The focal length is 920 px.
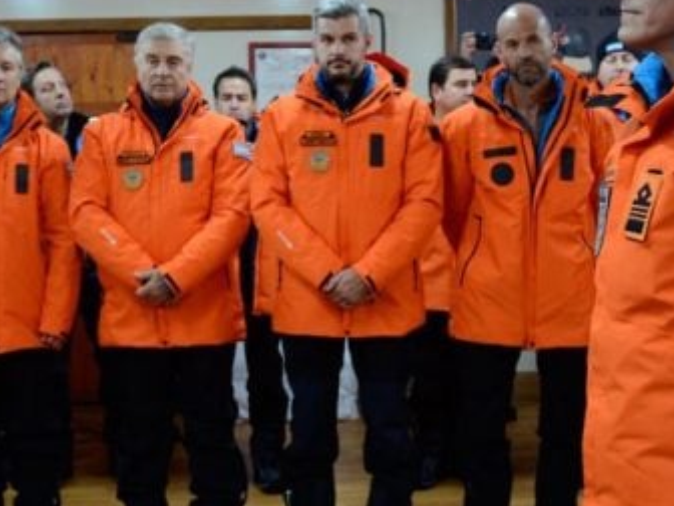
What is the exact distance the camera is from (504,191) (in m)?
3.09

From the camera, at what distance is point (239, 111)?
4629mm

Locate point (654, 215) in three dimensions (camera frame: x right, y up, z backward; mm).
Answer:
(470, 57, -1392)

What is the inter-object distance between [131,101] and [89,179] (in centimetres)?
32

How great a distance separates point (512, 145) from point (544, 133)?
12 centimetres

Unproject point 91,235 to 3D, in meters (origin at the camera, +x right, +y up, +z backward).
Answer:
(-0.85, 0.06, -3.13)

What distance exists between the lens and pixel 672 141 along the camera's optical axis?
1.41 meters

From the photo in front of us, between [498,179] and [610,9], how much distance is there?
146 inches

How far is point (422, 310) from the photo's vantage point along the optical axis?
3064mm

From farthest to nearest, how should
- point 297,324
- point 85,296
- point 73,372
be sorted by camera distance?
1. point 73,372
2. point 85,296
3. point 297,324

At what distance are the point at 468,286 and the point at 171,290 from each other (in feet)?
3.27

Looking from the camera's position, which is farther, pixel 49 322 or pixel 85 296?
pixel 85 296

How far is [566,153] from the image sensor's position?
306 cm

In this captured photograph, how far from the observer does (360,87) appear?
9.96 feet

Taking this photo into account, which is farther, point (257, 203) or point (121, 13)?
point (121, 13)

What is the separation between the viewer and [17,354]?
10.6 ft

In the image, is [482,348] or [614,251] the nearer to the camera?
[614,251]

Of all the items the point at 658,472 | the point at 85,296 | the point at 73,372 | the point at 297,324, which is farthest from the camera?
the point at 73,372

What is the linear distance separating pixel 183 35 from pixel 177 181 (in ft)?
1.78

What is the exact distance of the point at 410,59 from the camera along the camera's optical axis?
20.1 ft

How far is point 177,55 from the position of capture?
3.20 m

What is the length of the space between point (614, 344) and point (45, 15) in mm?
5275

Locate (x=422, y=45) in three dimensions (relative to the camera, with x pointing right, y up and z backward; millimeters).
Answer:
(569, 1401, -6123)
